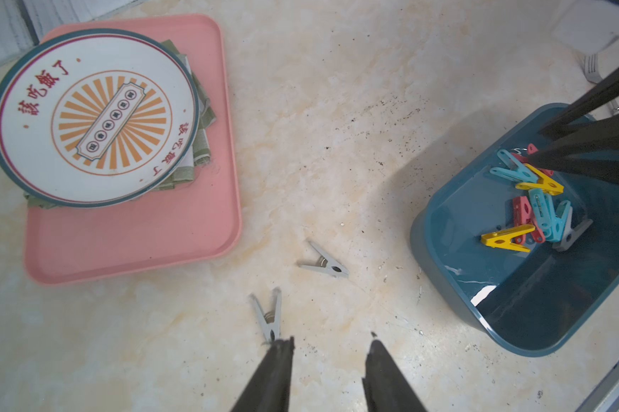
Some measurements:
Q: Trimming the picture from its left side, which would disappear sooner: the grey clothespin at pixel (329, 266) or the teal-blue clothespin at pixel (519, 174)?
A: the grey clothespin
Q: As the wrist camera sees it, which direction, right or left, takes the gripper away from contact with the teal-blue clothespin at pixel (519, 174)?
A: left
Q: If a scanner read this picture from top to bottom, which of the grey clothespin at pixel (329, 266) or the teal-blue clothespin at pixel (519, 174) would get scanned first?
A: the teal-blue clothespin
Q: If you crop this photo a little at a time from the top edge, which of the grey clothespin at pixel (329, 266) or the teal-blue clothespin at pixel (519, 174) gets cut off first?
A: the teal-blue clothespin
